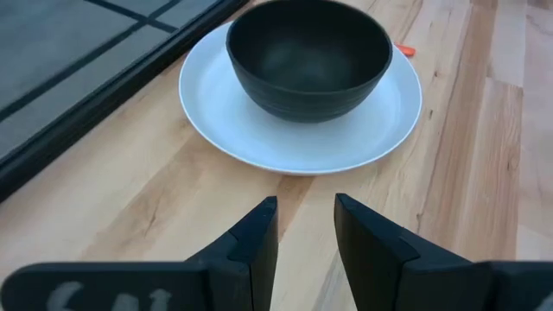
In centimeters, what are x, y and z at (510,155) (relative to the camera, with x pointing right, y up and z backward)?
(23.3, 0.3, -28.0)

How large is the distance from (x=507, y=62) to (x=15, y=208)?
565 millimetres

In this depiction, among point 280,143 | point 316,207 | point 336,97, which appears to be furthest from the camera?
point 280,143

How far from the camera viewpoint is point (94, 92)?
0.283 metres

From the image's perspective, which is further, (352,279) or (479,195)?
(479,195)

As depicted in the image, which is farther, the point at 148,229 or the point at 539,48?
the point at 539,48

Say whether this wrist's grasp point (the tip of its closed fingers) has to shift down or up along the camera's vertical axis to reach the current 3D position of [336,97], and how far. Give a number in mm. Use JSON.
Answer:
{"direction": "up", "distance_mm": 66}

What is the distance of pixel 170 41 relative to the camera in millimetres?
337

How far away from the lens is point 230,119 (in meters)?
0.287

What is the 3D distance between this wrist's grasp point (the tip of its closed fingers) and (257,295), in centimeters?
4.9

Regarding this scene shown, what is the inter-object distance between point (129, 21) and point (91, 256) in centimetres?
202.7

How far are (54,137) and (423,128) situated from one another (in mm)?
361

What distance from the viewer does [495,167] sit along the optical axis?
0.890 feet

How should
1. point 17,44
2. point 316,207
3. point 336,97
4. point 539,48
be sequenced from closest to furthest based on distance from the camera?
point 336,97 → point 316,207 → point 539,48 → point 17,44

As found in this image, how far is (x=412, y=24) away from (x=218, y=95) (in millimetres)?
314

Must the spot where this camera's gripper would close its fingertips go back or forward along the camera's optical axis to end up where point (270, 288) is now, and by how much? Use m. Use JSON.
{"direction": "back", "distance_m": 0.026}

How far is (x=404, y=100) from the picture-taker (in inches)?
11.77

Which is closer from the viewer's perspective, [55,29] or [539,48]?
[539,48]

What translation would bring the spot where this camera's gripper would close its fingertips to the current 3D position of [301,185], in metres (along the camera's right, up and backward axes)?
(0.010, -0.005, -0.142)

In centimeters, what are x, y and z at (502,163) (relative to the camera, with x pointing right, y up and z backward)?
(22.1, -0.5, -27.4)

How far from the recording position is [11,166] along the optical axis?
0.762 feet

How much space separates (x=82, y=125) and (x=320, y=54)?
0.839 ft

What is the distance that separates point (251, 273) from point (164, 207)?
19.9cm

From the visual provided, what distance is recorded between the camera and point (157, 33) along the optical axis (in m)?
1.723

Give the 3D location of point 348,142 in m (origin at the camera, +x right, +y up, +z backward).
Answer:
(0.068, 0.015, -0.275)

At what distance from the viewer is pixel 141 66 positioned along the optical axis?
30.8cm

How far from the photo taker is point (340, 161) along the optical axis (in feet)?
0.862
